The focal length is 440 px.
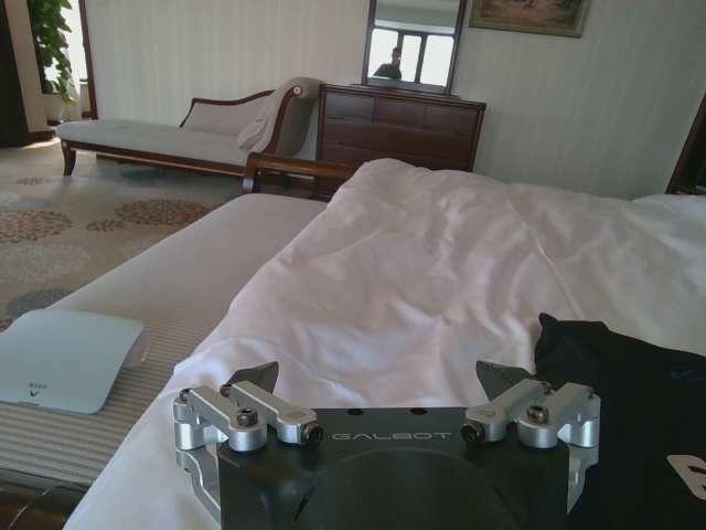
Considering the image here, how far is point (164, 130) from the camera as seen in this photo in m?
3.384

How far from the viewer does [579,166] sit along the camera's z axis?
337.1cm

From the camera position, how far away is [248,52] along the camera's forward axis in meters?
3.429

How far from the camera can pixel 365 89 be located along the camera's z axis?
2984 millimetres

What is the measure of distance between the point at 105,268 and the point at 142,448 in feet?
6.391

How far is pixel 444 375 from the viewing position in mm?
470

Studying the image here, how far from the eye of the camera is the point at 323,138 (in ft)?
10.323

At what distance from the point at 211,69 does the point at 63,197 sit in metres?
1.541

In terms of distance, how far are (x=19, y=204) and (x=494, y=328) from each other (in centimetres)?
302.8

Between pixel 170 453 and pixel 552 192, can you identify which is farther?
pixel 552 192

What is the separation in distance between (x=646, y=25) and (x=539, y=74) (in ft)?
2.367

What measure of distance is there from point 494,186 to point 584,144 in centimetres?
234.7

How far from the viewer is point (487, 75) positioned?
3243 mm

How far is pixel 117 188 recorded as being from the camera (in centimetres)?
310.3

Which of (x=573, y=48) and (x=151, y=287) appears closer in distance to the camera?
(x=151, y=287)

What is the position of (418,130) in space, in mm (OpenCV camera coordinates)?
(445, -970, 3021)

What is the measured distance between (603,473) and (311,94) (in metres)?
2.946

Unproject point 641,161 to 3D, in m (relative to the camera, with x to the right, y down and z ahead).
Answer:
(2.182, -0.828, 3.287)

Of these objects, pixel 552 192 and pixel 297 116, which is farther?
pixel 297 116

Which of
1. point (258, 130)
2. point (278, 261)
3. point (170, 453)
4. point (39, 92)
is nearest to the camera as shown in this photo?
point (170, 453)

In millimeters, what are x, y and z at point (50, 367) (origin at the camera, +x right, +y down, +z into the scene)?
(-434, 138, 617)

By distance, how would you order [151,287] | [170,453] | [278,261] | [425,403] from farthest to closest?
[151,287], [278,261], [425,403], [170,453]

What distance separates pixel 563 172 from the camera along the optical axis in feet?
11.188
